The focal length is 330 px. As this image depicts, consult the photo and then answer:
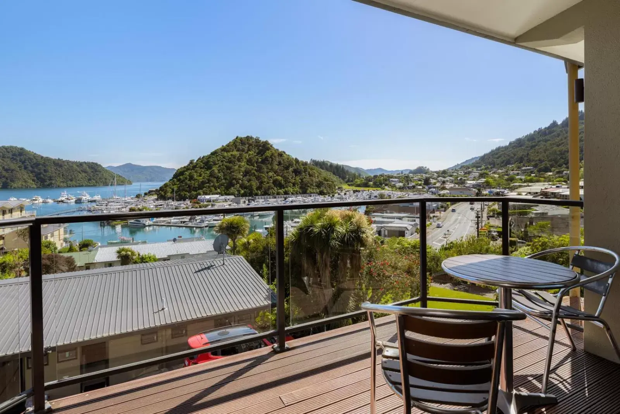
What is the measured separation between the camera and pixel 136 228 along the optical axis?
235 cm

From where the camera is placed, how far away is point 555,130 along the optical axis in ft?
18.4

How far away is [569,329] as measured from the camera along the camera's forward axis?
2912 millimetres

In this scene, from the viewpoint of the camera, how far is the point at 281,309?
2.74 m

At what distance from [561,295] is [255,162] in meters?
15.0

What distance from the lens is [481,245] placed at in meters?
3.56

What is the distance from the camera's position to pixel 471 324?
1131 mm

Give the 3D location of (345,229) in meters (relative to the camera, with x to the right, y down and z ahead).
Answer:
(0.33, 0.21, 3.18)

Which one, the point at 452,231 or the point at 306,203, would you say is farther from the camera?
the point at 452,231

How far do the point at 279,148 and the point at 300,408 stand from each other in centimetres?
1642

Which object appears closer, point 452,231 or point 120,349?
point 120,349

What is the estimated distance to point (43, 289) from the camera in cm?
206

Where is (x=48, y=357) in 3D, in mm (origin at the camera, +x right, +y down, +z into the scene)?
(-1610, 926, 2061)

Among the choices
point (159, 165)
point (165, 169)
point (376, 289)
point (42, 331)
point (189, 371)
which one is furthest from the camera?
point (159, 165)

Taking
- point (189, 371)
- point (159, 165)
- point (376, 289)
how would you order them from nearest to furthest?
point (189, 371)
point (376, 289)
point (159, 165)

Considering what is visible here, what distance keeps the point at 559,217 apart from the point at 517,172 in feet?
12.0

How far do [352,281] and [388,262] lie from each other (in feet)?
1.52

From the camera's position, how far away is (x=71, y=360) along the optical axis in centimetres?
213

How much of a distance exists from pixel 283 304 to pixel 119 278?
1.22 meters

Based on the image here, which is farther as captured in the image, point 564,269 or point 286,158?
point 286,158

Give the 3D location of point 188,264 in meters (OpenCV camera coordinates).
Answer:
(-0.91, 0.43, 2.50)

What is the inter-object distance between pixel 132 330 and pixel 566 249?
10.9 ft

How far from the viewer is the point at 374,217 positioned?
329cm
